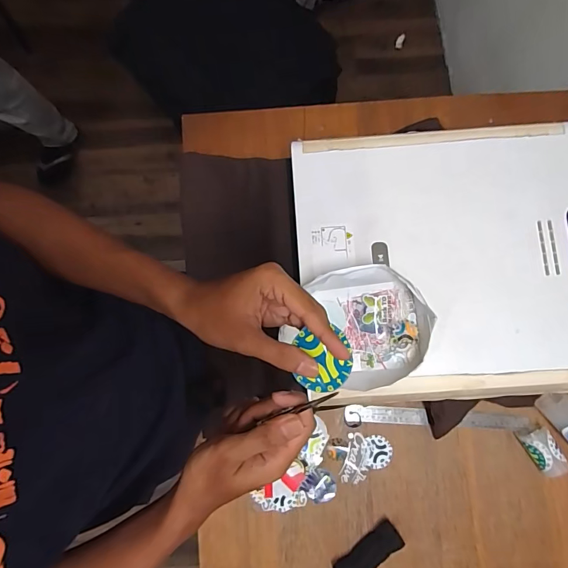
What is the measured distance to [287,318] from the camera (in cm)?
36.2

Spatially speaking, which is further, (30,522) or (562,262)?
(562,262)

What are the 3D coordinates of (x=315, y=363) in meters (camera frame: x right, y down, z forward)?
(0.026, 0.065, 0.319)

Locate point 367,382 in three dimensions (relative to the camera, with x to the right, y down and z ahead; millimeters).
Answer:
(112, 132, 522)

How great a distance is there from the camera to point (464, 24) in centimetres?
163.3

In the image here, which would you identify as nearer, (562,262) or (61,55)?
(562,262)

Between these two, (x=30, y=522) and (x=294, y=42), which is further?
(x=294, y=42)

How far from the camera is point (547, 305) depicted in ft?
1.83

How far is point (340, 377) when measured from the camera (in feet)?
1.03

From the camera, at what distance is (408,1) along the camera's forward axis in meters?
1.73

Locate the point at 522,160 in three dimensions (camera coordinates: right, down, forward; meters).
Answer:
(0.362, -0.186, 0.587)

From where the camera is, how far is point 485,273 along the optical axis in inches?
23.19

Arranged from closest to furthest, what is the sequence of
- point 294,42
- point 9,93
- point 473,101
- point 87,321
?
point 87,321
point 473,101
point 9,93
point 294,42

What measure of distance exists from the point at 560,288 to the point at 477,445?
31.3 cm

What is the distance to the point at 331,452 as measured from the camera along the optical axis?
0.69 metres

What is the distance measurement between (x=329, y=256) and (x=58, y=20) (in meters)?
1.96

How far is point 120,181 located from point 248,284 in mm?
1535

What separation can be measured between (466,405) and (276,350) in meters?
0.51

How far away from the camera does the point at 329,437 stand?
2.290 ft

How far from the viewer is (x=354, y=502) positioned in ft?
2.22

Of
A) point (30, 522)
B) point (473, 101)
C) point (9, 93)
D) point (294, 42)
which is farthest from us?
point (294, 42)

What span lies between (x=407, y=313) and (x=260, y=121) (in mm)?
507

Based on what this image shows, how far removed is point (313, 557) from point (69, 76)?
1998mm
